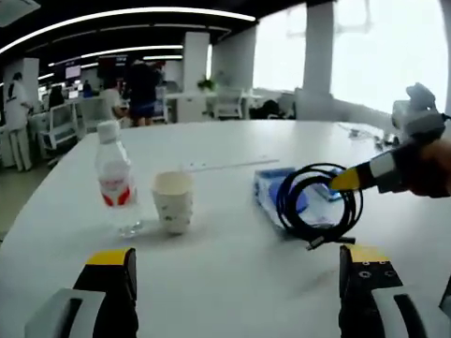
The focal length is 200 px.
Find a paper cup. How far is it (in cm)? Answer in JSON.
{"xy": [172, 200], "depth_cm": 25.8}
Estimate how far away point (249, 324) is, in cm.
16.2
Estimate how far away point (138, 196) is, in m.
0.382
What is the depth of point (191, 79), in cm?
516.6
